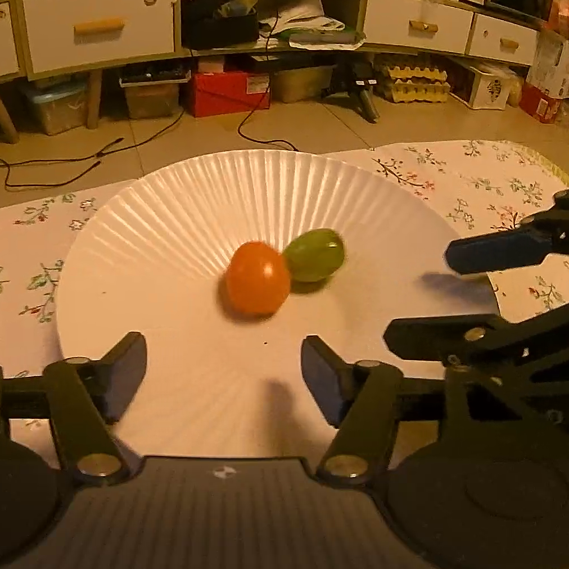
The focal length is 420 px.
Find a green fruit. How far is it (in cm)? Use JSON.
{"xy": [315, 254], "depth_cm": 21.1}
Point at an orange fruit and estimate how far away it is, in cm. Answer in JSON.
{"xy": [256, 279], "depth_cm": 20.3}
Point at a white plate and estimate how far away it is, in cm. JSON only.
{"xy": [222, 388], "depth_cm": 17.3}
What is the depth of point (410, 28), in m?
1.069
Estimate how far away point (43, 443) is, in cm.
15.9
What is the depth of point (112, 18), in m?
0.860
